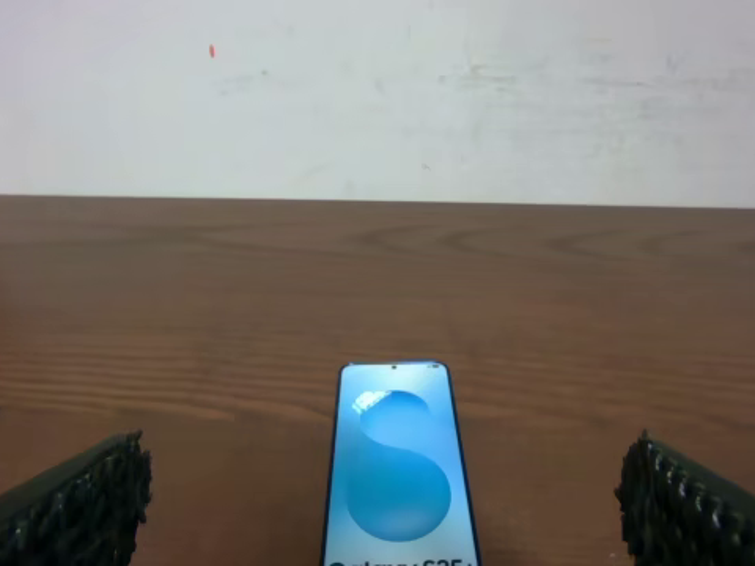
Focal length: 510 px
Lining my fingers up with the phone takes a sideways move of 0.4 cm right.
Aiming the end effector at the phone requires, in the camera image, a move down.
